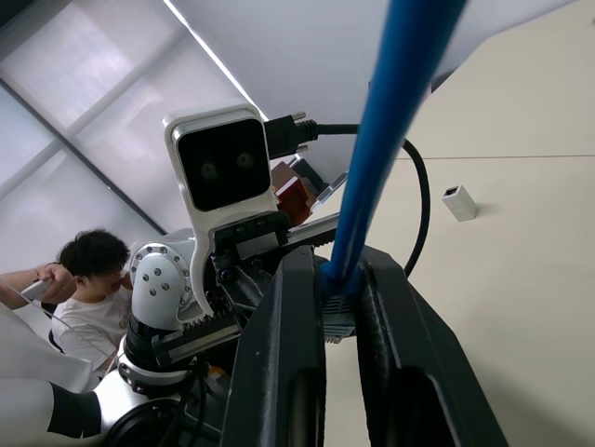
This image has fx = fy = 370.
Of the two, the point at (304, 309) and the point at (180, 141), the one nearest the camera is the point at (304, 309).
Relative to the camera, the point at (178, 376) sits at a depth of 0.300 m.
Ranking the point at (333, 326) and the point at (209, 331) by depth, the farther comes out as the point at (209, 331).
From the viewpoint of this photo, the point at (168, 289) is 0.262 m away.
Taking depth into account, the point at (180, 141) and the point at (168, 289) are 0.140 m apart.
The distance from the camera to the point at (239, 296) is 0.147 m.
